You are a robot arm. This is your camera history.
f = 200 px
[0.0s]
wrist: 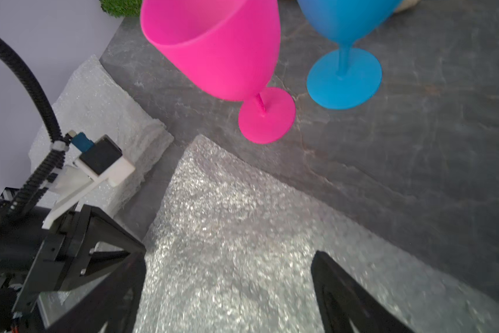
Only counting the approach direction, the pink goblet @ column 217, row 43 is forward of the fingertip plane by 5.8 cm.
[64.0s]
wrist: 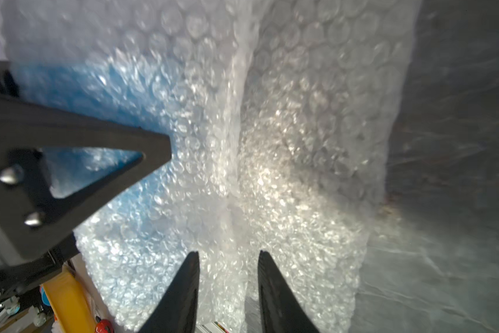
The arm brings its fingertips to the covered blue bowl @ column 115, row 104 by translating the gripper 5.5 cm to the left, 6.5 cm up and 3.2 cm forward.
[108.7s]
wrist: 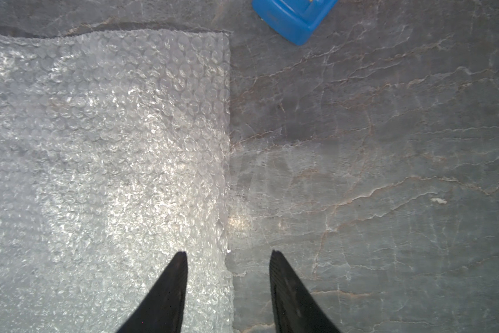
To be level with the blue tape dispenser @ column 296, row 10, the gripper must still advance 9.1 cm.
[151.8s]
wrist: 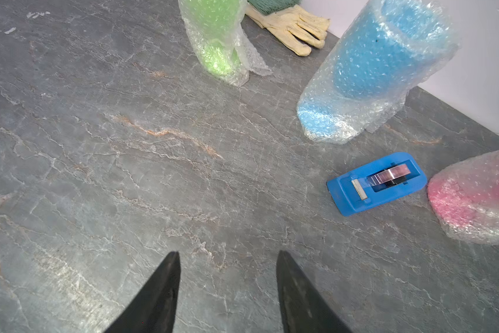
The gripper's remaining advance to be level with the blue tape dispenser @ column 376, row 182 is 16.3 cm.
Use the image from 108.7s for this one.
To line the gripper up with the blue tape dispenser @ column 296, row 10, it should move 4.4 cm to the right and 10.8 cm up.
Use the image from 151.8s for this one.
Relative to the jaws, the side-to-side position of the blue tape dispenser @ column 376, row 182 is 20.3 cm to the right.
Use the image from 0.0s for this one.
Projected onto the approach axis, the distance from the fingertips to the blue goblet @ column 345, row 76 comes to 17.5 cm.
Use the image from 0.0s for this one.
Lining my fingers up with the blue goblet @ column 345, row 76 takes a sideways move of 13.3 cm to the right.
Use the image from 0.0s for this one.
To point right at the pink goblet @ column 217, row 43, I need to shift 0.6 cm to the left and 9.0 cm up.
